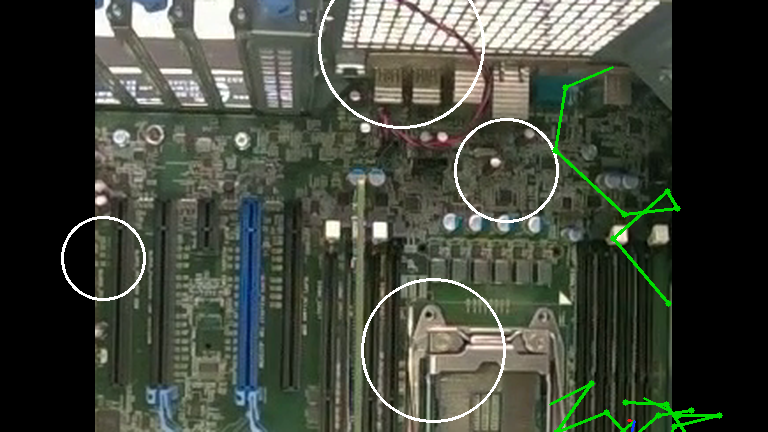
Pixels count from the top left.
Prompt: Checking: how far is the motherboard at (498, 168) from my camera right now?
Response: 35.2 centimetres

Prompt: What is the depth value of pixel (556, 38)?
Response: 30.2 centimetres

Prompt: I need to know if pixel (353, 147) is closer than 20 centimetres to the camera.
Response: no

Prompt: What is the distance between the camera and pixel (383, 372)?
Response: 33.3 centimetres

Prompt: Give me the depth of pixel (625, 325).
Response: 35.0 centimetres

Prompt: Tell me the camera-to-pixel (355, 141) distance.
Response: 34.6 centimetres

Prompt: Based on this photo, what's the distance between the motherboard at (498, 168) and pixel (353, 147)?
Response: 7.2 centimetres

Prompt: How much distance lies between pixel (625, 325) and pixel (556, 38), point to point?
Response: 14.4 centimetres

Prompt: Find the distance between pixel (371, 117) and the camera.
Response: 34.7 centimetres

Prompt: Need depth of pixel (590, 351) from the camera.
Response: 34.7 centimetres

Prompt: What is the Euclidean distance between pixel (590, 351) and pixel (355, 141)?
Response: 15.5 centimetres

